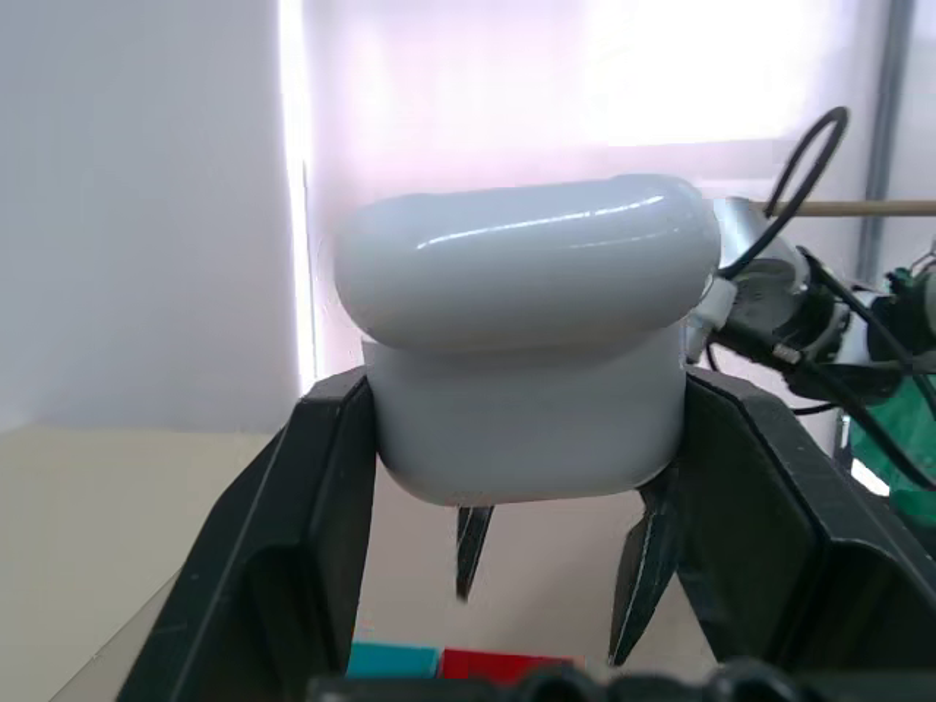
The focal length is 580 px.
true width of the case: 4.6 centimeters
